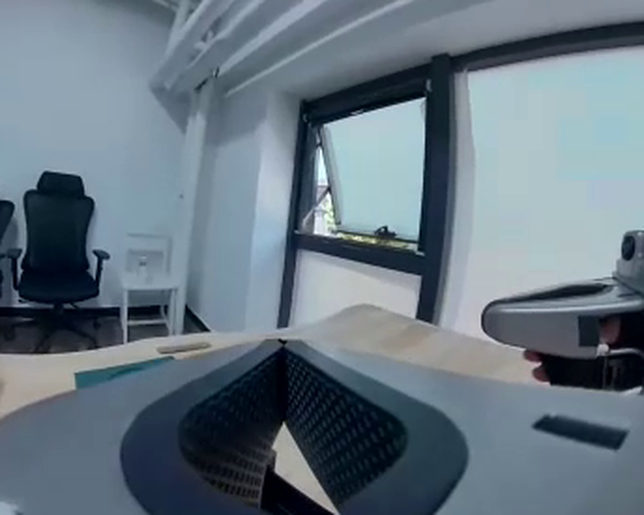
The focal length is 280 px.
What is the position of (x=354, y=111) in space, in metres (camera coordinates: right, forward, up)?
(0.197, 1.424, 0.796)

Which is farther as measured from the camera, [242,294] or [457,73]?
[242,294]

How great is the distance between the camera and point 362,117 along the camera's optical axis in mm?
1543

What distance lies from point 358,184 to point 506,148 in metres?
0.923

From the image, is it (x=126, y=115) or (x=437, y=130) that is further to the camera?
(x=126, y=115)

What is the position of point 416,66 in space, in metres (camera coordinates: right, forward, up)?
(0.479, 1.138, 0.887)

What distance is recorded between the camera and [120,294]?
6.757 feet

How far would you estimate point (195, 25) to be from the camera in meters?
1.083

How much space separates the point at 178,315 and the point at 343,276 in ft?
4.394

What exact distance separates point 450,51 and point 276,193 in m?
1.207

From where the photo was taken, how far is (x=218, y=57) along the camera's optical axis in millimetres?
1393

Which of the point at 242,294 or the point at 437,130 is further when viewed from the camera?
the point at 242,294

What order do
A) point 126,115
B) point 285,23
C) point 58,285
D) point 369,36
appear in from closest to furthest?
point 369,36 → point 285,23 → point 58,285 → point 126,115

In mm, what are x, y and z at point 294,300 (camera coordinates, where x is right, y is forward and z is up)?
(-178, 1899, -291)

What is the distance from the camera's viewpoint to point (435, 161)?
1.118 meters

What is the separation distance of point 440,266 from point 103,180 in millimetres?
2364

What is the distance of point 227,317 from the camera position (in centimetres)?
187.4

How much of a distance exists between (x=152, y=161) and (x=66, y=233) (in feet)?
2.996

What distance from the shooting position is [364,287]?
1.522 m

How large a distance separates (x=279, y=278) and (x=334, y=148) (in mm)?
931

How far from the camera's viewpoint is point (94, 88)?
152.9cm

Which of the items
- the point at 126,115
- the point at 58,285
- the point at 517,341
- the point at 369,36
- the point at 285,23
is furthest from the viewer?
the point at 126,115

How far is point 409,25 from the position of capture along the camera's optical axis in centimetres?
85.3
